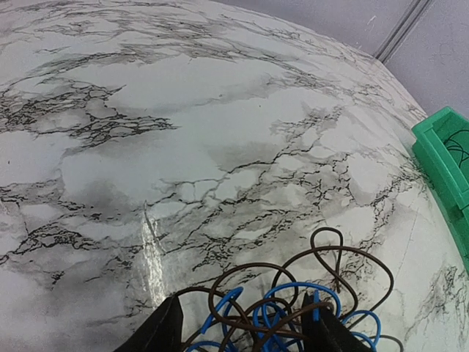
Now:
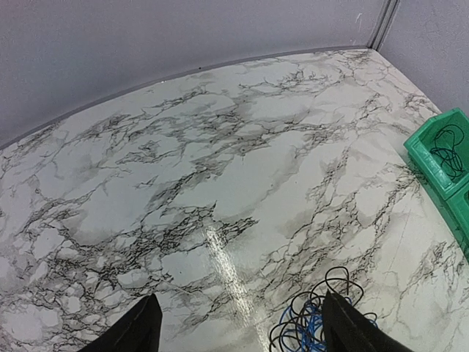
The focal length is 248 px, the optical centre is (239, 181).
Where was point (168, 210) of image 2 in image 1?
[53, 79]
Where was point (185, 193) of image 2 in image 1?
[87, 68]
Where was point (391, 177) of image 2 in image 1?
[394, 160]
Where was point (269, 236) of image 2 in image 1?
[187, 155]
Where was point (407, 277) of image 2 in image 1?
[416, 305]
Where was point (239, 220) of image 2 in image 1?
[145, 116]
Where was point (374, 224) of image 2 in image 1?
[374, 206]
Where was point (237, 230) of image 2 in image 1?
[135, 128]
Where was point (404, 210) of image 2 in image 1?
[411, 206]
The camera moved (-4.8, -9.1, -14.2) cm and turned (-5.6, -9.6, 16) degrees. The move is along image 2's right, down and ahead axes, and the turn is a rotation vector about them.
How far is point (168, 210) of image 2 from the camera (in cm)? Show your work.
Same point in image 1: (53, 79)
Lens distortion: too large to triangulate
Depth by eye ≈ 30.2 cm
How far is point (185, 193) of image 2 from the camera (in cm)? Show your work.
Same point in image 1: (87, 68)
Lens distortion: too large to triangulate
Depth by eye ≈ 31.5 cm
